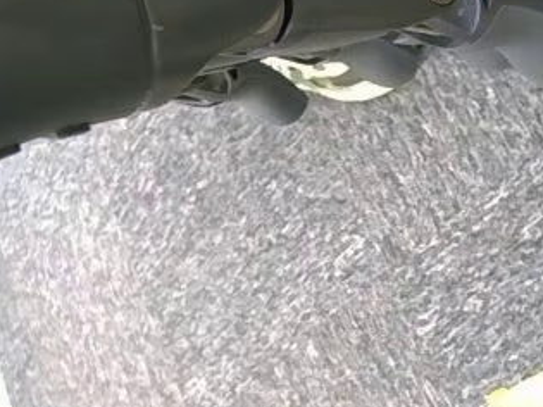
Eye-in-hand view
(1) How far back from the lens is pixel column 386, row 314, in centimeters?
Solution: It's about 73.7 centimeters away.
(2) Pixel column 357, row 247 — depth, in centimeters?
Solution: About 76.4 centimeters.
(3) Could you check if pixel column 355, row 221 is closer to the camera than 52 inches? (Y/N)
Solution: Y
